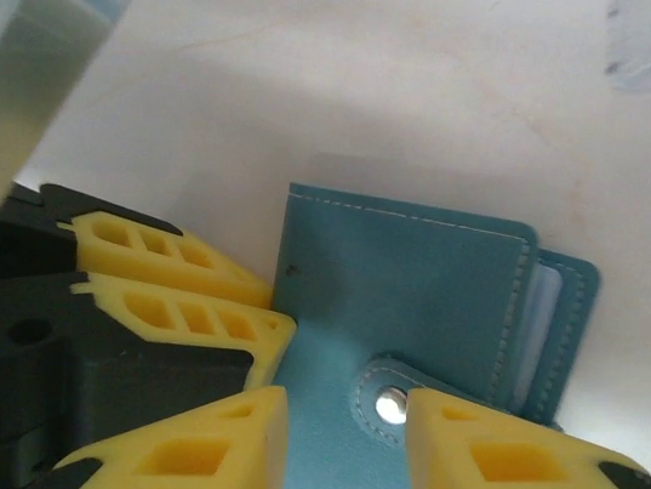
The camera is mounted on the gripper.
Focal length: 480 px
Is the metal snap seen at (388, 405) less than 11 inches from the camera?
Yep

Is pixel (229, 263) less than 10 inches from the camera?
Yep

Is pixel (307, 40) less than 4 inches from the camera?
Nope

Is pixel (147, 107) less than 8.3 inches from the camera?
Yep

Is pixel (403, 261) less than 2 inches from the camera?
Nope

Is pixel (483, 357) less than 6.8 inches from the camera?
Yep

